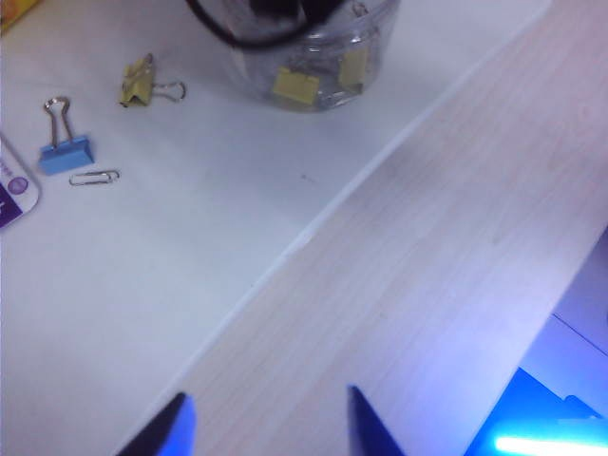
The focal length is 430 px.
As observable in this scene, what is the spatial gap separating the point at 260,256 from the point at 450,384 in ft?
0.493

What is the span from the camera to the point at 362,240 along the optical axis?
30.4 centimetres

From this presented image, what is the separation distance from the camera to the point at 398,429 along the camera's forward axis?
0.882 feet

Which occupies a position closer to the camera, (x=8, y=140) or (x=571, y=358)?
(x=8, y=140)

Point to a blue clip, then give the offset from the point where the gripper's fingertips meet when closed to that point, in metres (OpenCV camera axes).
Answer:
(66,154), offset (-0.129, -0.080, 0.148)

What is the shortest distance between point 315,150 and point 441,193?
0.367ft

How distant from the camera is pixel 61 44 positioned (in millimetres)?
272

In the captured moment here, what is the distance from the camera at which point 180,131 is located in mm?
258

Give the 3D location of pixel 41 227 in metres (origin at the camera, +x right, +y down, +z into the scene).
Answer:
(-0.148, -0.001, 0.238)

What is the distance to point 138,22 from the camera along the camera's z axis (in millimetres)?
279

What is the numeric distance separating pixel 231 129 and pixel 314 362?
0.511 feet

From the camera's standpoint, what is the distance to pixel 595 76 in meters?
0.352

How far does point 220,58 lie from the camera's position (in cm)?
27.4

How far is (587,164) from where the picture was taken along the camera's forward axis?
328 mm

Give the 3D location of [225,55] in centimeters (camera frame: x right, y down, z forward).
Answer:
(-5.5, -11.0, 27.4)

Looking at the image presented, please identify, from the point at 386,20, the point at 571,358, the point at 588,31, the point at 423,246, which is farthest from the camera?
the point at 571,358

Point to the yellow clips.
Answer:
[295, 87]

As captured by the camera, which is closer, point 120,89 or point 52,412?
point 52,412

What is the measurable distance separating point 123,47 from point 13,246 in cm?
13.7
